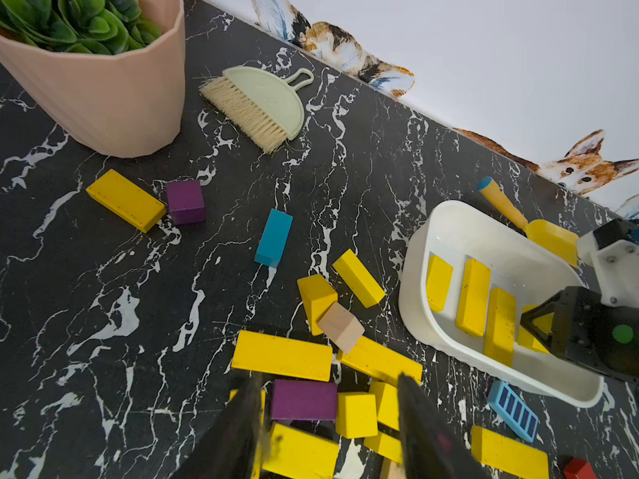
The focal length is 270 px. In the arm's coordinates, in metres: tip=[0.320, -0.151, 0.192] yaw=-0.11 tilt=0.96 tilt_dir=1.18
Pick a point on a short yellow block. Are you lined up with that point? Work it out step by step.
Short yellow block: at (267, 353)
Where the gripper would land, going straight down: (258, 380)
Error right in the image ≈ 0.004 m
Error up in the image ≈ 0.021 m
Image right, in the arm's axes = (cos(yaw), sin(yaw)) = (cos(-0.11), sin(-0.11)) = (0.994, -0.110)
Image up, in the arm's axes = (-sin(yaw), cos(yaw)) = (0.110, 0.994)
Move = error right × image right + error up × image up = 0.004 × (0.994, -0.110) + 0.021 × (0.110, 0.994) = (0.006, 0.020) m
Goal = tip + move = (0.320, -0.151) + (0.006, 0.020) = (0.326, -0.131) m
Length of the move = √(0.006² + 0.020²) = 0.021 m
Lined up (within 0.02 m)? 0.021 ≥ 0.02, so no
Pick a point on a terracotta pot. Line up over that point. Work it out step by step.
Terracotta pot: at (113, 98)
Where the gripper would land, going straight down: (258, 380)
Error right in the image ≈ -0.139 m
Error up in the image ≈ 0.180 m
Image right, in the arm's axes = (cos(yaw), sin(yaw)) = (cos(-0.11), sin(-0.11)) = (0.994, -0.110)
Image up, in the arm's axes = (-sin(yaw), cos(yaw)) = (0.110, 0.994)
Move = error right × image right + error up × image up = -0.139 × (0.994, -0.110) + 0.180 × (0.110, 0.994) = (-0.118, 0.194) m
Goal = tip + move = (0.320, -0.151) + (-0.118, 0.194) = (0.202, 0.043) m
Length of the move = √((-0.118)² + 0.194²) = 0.227 m
Lined up to begin with (within 0.02 m)? 0.227 ≥ 0.02, so no
